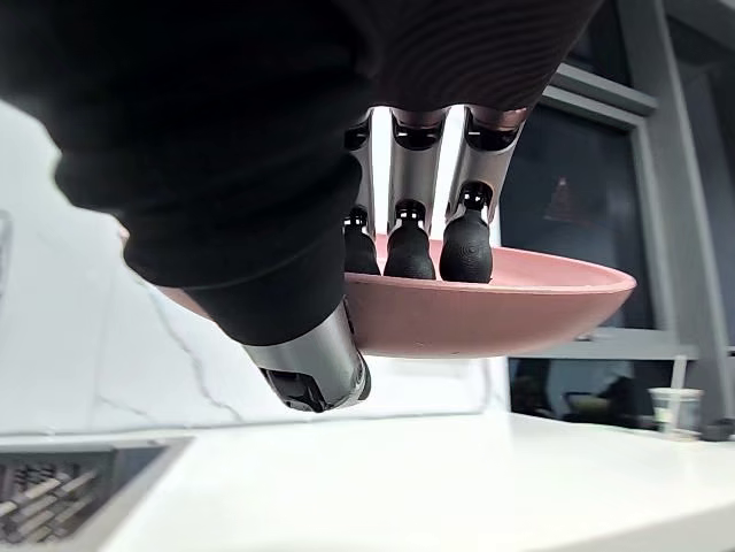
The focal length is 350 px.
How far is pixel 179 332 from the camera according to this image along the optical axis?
61.5 centimetres

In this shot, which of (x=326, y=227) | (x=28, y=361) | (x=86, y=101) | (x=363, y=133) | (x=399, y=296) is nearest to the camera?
(x=86, y=101)

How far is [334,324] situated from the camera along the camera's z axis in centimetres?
8.5

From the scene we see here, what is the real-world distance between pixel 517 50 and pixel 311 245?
53mm

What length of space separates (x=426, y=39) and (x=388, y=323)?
0.07m

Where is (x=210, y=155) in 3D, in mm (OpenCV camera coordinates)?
(-19, -17, 45)

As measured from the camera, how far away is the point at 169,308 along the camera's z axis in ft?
2.01

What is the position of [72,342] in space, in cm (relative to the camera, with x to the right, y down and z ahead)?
(-46.2, 8.6, 56.2)

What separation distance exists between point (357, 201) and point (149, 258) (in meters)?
0.10

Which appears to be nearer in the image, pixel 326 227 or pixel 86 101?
pixel 86 101

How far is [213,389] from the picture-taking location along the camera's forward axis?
2.058 ft

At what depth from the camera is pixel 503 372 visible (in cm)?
82.0

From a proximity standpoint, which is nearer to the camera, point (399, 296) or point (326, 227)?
point (326, 227)

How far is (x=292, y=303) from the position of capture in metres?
0.07

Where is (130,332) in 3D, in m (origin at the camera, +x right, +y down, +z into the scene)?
(-0.386, 0.075, 0.590)

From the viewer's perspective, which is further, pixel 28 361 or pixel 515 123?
pixel 28 361

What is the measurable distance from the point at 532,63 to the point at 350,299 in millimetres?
66

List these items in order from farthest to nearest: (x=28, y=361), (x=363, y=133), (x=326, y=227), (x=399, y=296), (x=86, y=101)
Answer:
(x=28, y=361) > (x=363, y=133) > (x=399, y=296) > (x=326, y=227) > (x=86, y=101)

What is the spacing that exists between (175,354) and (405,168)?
60.3 cm

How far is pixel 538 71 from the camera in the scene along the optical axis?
71 mm

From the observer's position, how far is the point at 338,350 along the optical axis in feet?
0.29

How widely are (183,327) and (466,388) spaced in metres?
0.60

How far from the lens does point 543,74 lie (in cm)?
7.2
